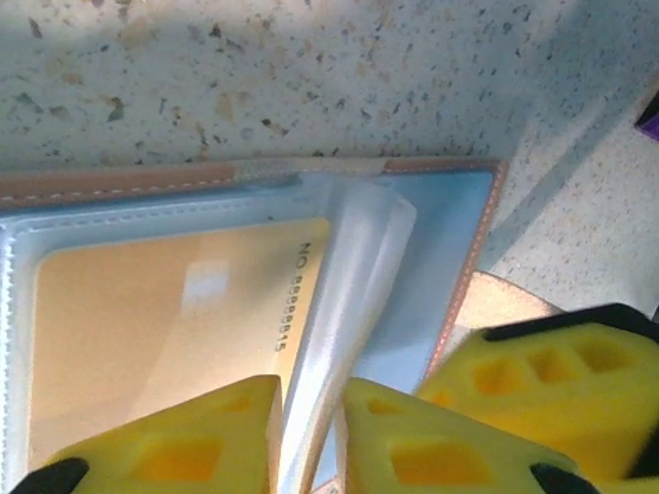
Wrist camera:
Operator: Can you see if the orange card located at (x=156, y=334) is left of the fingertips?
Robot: yes
